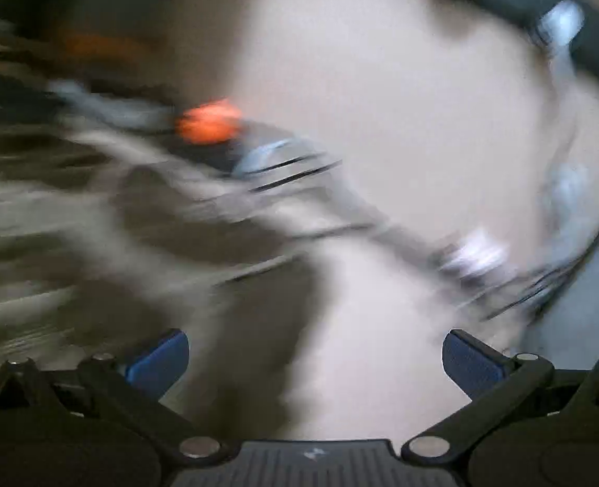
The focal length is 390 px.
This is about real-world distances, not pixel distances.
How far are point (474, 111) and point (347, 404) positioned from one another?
31.8cm

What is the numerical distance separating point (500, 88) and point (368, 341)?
307 mm

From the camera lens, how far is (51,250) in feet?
1.096

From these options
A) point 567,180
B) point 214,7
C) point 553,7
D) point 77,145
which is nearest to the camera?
point 553,7

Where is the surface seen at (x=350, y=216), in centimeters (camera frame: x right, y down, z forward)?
(6.0, -3.2, 45.3)

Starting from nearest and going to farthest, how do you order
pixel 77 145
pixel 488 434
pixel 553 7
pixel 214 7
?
pixel 488 434
pixel 553 7
pixel 214 7
pixel 77 145

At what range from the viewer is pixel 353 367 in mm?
384

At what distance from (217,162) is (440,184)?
0.276 m

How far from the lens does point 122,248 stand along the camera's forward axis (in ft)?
1.231

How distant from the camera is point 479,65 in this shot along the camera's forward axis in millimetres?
332

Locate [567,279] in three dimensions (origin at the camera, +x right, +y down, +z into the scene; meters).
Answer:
(0.304, 0.042, 0.367)

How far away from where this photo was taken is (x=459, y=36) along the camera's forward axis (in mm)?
326

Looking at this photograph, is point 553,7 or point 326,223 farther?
point 326,223

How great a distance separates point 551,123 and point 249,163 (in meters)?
0.352

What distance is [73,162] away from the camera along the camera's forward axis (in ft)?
1.474

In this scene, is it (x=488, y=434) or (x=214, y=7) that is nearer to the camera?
(x=488, y=434)

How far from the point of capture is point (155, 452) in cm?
5.6

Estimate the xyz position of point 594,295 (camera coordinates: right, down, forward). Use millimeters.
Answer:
(285, 52, 296)

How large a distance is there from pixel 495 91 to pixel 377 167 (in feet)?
0.506

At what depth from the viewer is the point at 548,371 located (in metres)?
0.076

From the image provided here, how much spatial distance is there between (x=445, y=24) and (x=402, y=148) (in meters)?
0.143

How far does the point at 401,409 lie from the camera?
0.358 m
